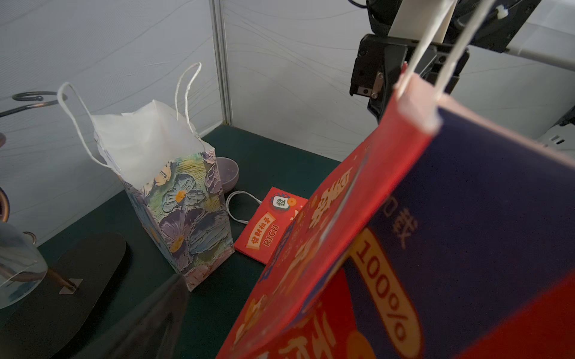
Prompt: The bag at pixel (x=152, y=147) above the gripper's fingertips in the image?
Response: yes

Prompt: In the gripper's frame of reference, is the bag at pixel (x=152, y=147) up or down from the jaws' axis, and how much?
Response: 1.8 in down

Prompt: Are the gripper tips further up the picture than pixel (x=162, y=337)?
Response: yes

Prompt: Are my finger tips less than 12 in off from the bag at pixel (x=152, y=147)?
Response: no

